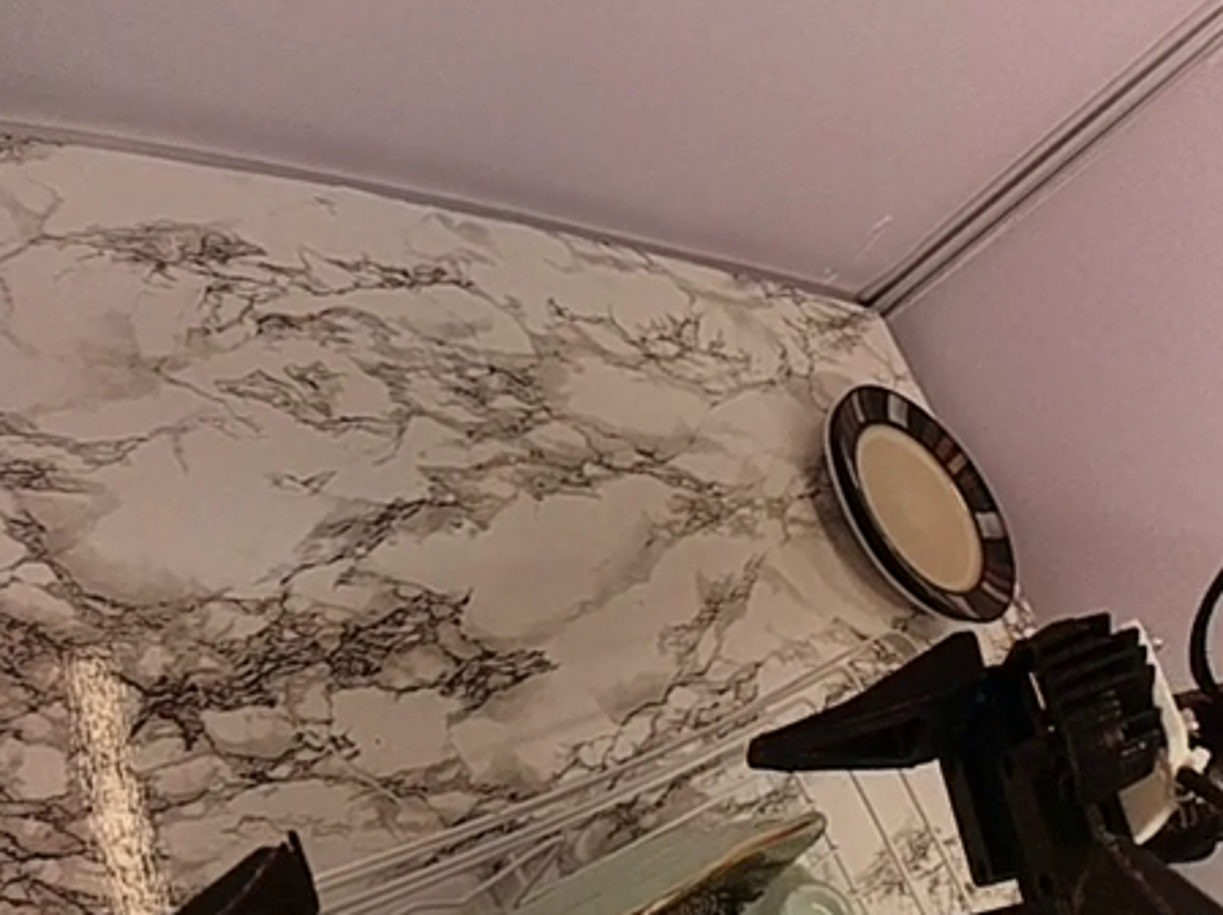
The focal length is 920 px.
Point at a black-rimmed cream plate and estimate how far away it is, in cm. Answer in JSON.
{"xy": [919, 505], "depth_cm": 74.9}
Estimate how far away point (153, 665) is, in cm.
31.9
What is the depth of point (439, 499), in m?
0.465
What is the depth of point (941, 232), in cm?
93.6
